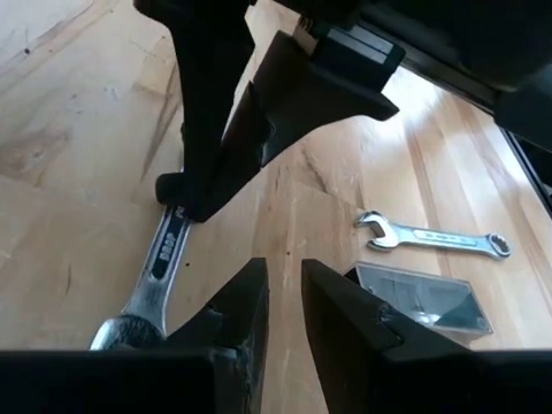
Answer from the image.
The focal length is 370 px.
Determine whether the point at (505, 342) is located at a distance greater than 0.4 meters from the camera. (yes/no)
no
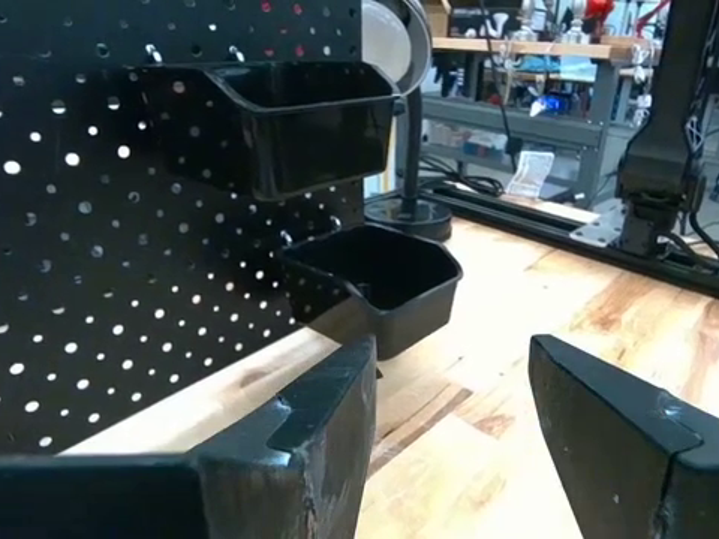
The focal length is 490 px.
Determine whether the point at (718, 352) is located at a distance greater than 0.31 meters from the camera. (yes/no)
yes
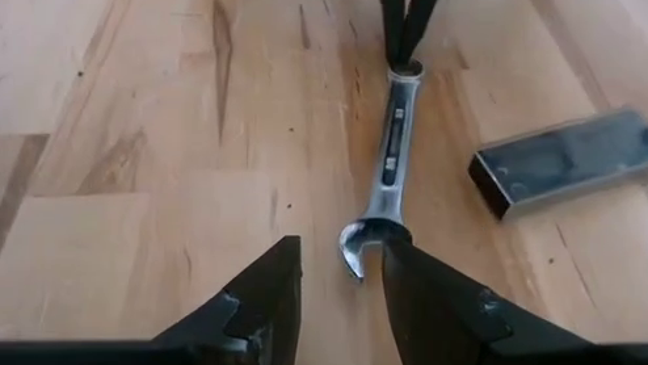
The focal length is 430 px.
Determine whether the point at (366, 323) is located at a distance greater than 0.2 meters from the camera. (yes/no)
no
